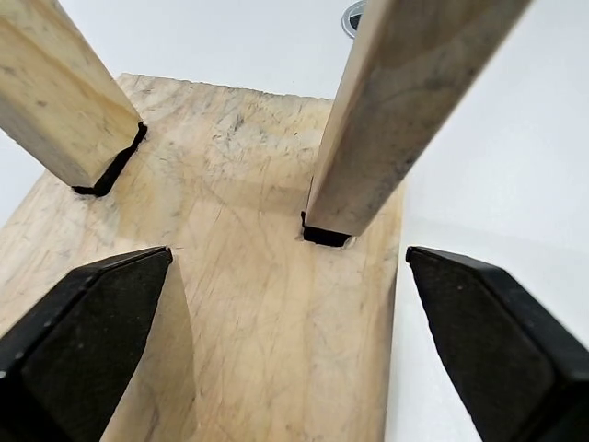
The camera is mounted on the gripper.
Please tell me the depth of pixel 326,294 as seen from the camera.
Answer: around 9.5cm
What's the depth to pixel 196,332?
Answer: around 9.3cm
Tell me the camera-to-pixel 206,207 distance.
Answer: around 11.3cm
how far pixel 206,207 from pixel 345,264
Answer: around 5.9cm
